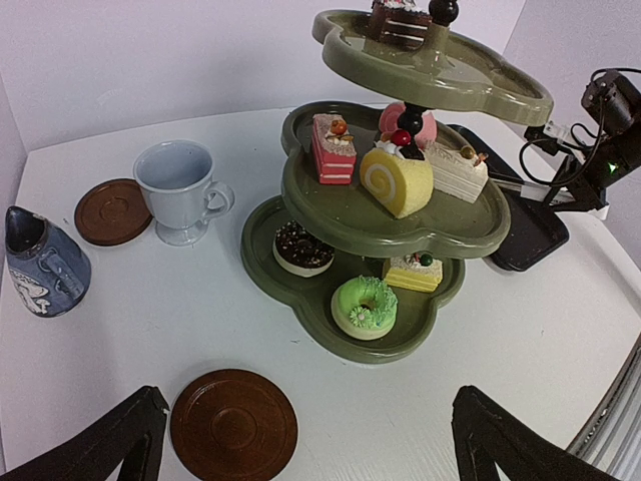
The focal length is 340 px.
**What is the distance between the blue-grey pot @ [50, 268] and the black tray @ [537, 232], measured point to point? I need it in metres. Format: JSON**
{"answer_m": 0.696}

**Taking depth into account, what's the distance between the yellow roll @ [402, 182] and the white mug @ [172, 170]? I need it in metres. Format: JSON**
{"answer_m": 0.250}

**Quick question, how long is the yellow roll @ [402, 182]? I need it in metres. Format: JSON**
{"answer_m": 0.060}

